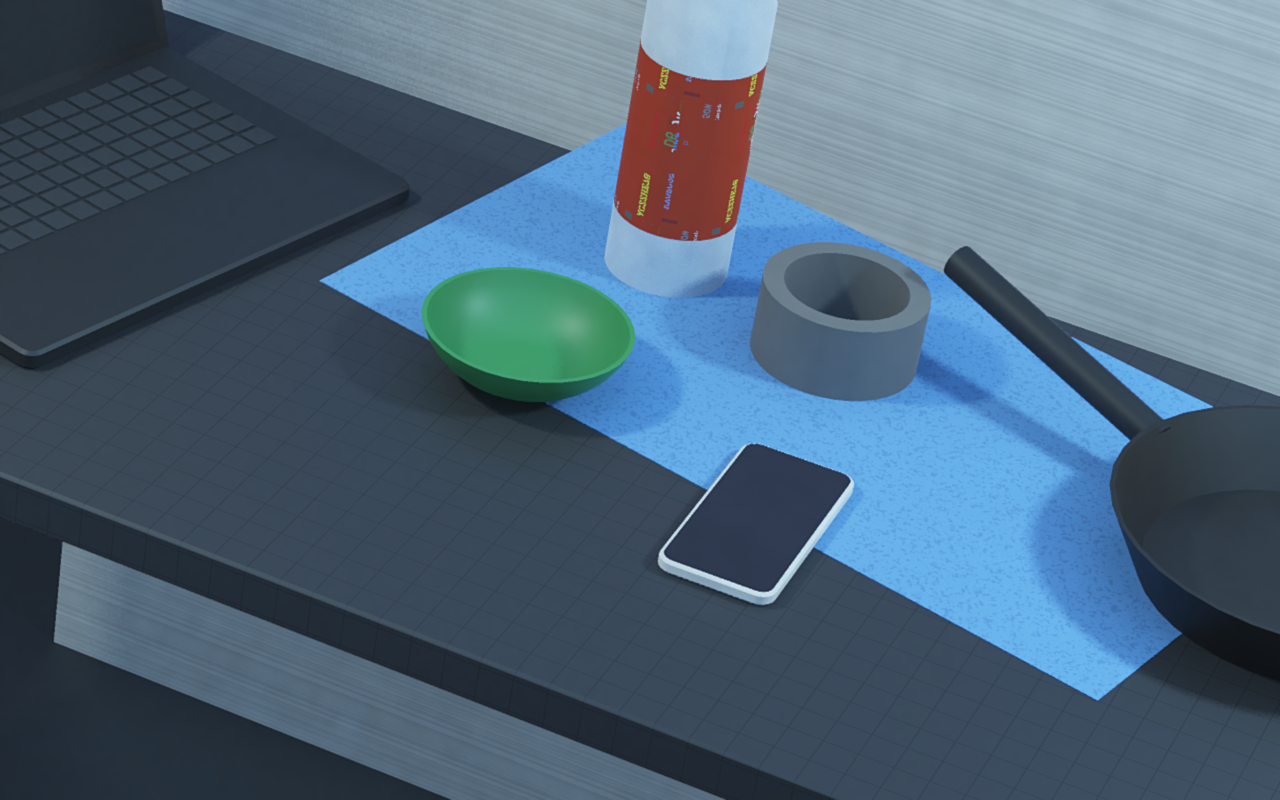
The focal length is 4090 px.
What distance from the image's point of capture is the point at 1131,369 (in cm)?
247.9

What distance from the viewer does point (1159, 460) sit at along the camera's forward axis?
2.341 m

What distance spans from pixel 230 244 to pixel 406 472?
0.763 ft

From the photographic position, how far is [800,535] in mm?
2259

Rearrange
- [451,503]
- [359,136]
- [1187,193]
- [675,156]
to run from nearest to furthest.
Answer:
1. [451,503]
2. [675,156]
3. [359,136]
4. [1187,193]

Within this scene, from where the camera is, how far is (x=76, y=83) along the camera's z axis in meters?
2.559

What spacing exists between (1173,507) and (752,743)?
365 millimetres

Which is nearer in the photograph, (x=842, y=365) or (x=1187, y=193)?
(x=842, y=365)

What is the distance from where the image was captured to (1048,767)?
2.127m

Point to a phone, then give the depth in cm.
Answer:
[756, 524], 226.2 cm

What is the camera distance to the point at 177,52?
8.573ft

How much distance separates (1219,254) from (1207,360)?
8.5cm

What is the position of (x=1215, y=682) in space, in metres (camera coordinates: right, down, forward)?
(0.312, 0.153, 2.214)

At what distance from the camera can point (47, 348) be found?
230.0 cm

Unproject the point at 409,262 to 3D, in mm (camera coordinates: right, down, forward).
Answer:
(-139, -83, 2459)

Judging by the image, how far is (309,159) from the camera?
252.3 cm

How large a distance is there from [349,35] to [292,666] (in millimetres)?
583

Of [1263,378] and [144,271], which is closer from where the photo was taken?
[144,271]
